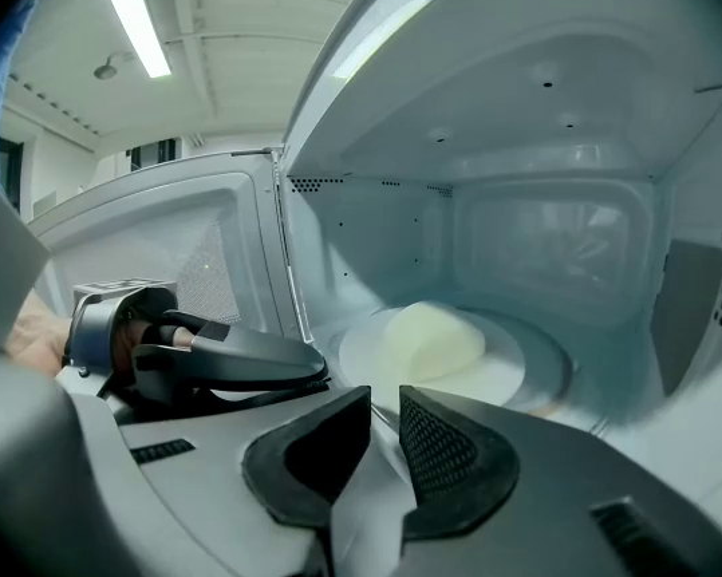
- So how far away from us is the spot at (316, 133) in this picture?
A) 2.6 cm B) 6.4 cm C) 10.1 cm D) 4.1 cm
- C)
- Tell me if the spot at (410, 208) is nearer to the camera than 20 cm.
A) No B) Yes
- A)
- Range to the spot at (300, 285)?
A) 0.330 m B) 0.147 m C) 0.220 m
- C)
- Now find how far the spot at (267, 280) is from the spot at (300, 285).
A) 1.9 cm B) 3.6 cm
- B)
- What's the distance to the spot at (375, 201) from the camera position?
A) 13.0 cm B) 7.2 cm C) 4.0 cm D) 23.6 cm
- D)
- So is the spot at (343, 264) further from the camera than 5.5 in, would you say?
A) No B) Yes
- B)
